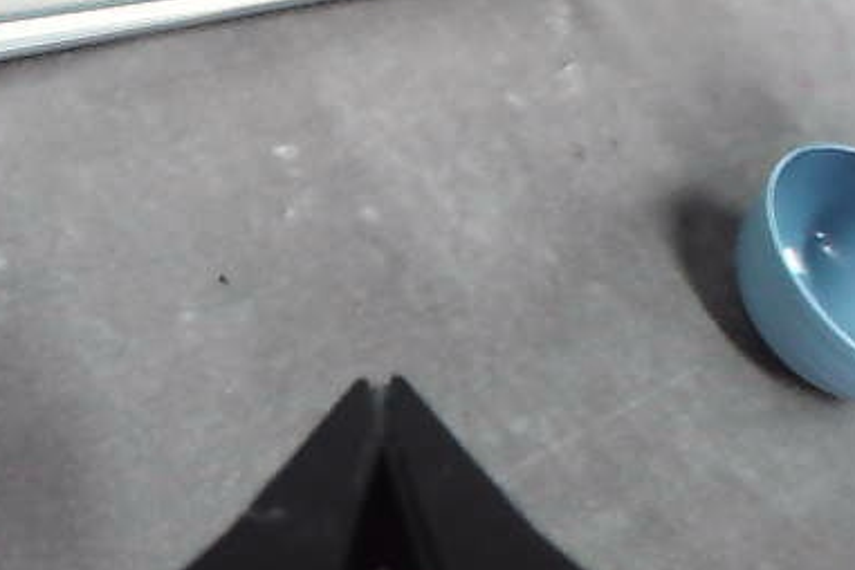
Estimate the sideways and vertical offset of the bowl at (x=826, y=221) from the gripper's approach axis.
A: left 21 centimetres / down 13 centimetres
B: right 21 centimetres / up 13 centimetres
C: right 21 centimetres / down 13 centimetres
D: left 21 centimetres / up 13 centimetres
C
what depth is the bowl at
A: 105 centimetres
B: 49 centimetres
B
